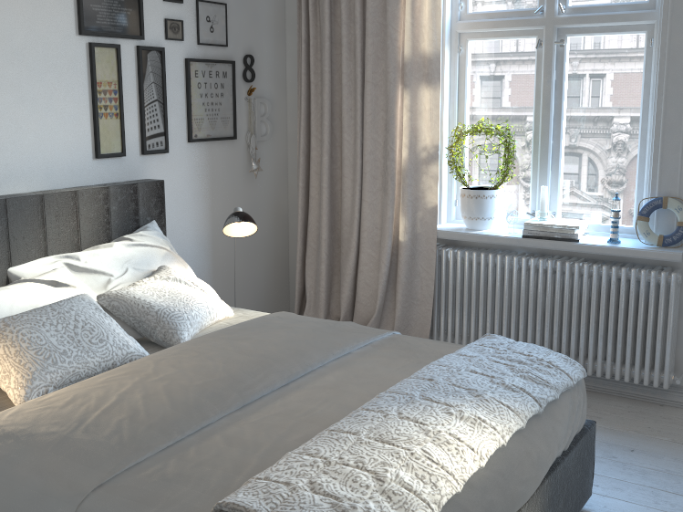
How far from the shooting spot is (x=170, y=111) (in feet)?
13.0

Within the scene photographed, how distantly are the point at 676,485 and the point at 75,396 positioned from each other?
2.17 m

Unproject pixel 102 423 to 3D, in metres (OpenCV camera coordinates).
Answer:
(-0.63, 0.44, 2.13)

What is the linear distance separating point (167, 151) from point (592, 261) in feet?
6.95

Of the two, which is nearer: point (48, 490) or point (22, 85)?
point (48, 490)

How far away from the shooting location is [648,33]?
12.2ft

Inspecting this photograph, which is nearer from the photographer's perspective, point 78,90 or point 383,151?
point 78,90

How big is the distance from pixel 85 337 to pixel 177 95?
174cm

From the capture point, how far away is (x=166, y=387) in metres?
2.31

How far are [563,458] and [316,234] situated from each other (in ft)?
7.27

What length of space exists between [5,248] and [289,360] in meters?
1.27

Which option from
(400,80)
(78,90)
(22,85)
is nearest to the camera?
(22,85)

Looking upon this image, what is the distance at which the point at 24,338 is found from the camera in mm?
2478

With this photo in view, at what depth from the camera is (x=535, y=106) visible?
405cm

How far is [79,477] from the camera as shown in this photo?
6.26 ft

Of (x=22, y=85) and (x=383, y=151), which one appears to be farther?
(x=383, y=151)

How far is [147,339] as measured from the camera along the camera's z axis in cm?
303

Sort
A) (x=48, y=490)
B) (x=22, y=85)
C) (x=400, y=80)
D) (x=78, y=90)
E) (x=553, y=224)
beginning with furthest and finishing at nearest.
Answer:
(x=400, y=80)
(x=553, y=224)
(x=78, y=90)
(x=22, y=85)
(x=48, y=490)

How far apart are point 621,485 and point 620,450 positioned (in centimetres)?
32

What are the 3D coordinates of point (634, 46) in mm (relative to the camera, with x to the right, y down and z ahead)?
(1371, -982, 3778)

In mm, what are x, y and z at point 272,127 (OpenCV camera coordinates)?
(-397, -737, 4624)

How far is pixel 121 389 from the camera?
2.32 meters

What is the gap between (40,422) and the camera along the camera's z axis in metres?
2.16
